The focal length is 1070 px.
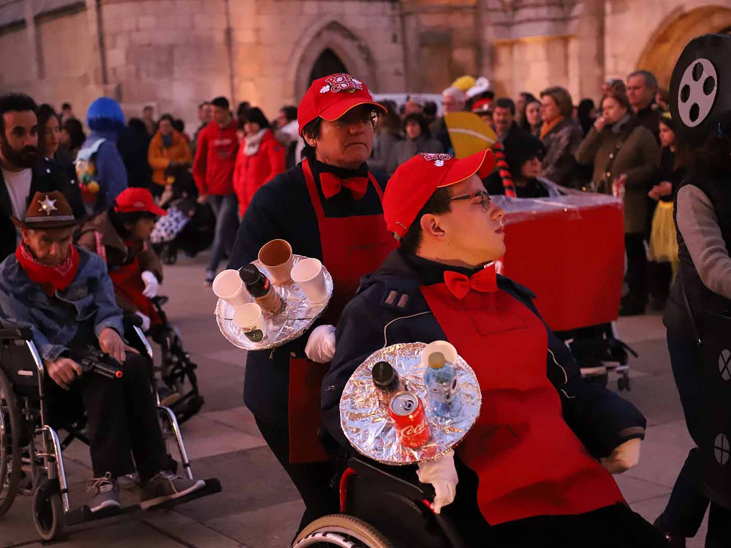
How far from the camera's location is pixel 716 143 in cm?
369

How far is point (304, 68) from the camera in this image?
23.0 meters

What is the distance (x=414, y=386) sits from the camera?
2.60 m

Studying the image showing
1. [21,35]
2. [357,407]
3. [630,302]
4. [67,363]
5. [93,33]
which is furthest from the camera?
[21,35]

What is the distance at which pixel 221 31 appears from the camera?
71.4 ft

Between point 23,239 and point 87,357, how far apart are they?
725 millimetres

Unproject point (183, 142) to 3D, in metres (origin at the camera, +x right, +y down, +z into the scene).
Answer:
(-2.78, -2.02, 16.27)

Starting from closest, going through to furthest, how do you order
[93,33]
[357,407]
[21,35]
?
[357,407] < [93,33] < [21,35]

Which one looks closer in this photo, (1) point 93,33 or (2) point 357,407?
(2) point 357,407

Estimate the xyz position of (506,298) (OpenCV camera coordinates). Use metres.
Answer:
(0.39, 0.07, 2.96)

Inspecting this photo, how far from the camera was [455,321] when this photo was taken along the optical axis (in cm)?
285

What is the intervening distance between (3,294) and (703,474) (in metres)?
3.08

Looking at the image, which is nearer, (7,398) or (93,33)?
(7,398)

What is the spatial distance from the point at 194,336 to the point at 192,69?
13437mm

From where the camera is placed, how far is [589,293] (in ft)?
21.1

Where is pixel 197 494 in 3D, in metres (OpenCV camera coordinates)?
(-0.72, 0.94, 4.56)

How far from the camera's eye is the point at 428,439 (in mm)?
2515

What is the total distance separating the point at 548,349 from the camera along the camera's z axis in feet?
9.78

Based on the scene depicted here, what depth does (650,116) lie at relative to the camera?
363 inches

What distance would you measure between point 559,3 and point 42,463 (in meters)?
17.4

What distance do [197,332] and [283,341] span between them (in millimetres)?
6266

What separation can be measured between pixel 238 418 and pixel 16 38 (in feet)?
76.6
